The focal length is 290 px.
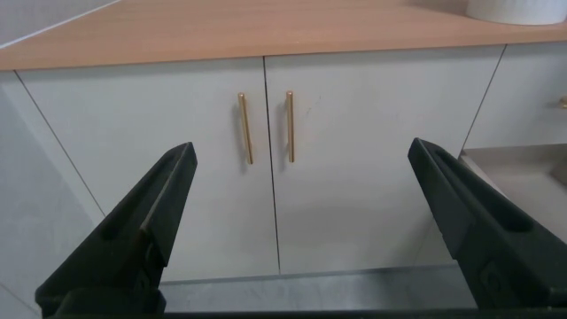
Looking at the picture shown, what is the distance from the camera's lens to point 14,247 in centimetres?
46.4

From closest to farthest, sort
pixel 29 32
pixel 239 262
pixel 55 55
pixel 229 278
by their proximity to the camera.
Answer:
pixel 55 55
pixel 29 32
pixel 239 262
pixel 229 278

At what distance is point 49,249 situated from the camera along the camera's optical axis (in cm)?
52.8

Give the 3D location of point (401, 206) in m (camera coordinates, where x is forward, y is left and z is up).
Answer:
(0.702, -0.291, -0.109)

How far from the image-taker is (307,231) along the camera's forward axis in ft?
2.405

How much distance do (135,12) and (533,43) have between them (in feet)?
2.645

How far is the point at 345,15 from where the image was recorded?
597 millimetres

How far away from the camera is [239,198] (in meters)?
0.638

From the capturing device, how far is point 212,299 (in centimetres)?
88.0

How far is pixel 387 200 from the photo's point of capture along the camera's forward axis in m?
0.686

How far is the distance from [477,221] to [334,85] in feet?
1.417

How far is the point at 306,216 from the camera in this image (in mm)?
698

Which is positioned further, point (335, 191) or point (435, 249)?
point (435, 249)

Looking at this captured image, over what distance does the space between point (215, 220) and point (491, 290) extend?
0.643m

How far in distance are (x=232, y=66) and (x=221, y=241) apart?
45.3 cm

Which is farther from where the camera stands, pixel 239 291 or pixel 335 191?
pixel 239 291

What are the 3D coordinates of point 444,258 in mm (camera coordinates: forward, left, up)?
(870, -494, -296)

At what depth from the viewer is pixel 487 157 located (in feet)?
2.351

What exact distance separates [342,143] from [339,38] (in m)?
0.202

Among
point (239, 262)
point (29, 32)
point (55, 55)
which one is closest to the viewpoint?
point (55, 55)

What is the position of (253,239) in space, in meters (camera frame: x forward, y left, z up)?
(0.735, 0.073, -0.199)

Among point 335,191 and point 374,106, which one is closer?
point 374,106

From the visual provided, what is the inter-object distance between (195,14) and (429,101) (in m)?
0.526
